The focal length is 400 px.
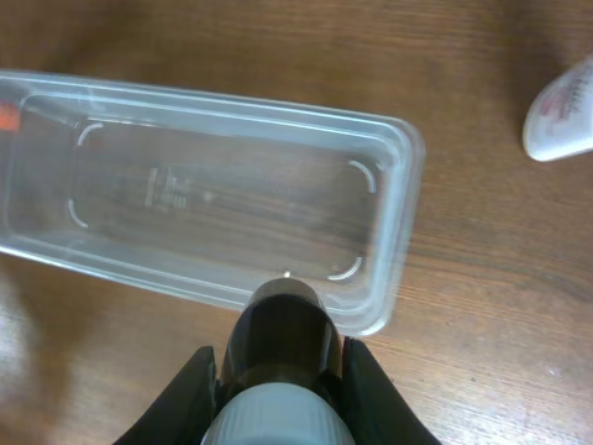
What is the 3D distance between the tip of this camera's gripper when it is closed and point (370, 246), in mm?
258

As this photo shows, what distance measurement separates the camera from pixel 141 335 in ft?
1.22

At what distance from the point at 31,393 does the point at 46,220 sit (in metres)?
0.18

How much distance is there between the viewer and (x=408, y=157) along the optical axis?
0.24 metres

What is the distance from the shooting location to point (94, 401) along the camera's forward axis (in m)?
0.38

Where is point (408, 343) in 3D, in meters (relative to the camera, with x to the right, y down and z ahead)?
(0.092, 0.100, 0.341)

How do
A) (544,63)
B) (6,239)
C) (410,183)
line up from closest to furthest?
(410,183)
(6,239)
(544,63)

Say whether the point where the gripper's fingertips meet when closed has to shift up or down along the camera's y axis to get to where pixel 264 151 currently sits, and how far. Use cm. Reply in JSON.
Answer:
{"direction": "up", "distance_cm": 9.7}

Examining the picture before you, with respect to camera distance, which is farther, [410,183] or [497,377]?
[497,377]

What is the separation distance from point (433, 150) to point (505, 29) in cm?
10.8

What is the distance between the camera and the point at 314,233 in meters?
0.35

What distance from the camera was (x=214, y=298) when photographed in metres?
0.27

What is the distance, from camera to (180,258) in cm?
36.6

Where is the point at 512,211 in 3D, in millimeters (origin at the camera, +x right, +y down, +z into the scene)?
(168, -8, 329)

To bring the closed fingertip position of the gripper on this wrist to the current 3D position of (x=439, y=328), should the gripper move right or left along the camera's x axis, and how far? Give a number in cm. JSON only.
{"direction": "right", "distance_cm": 12.4}

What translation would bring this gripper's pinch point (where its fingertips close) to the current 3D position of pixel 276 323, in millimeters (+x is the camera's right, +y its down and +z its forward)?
(3, -10, 3)

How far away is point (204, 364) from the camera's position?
82mm

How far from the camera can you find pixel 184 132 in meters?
0.36

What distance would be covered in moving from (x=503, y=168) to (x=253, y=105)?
206mm

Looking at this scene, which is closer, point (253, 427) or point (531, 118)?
point (253, 427)

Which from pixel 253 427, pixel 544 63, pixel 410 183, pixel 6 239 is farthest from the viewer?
pixel 544 63

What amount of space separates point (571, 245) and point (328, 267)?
186 mm

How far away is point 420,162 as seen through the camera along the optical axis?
0.795 ft

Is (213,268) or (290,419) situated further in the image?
(213,268)

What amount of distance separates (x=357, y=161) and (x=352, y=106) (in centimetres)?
4.6

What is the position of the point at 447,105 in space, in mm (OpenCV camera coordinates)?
(121, -94, 333)

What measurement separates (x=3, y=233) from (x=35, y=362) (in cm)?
16.2
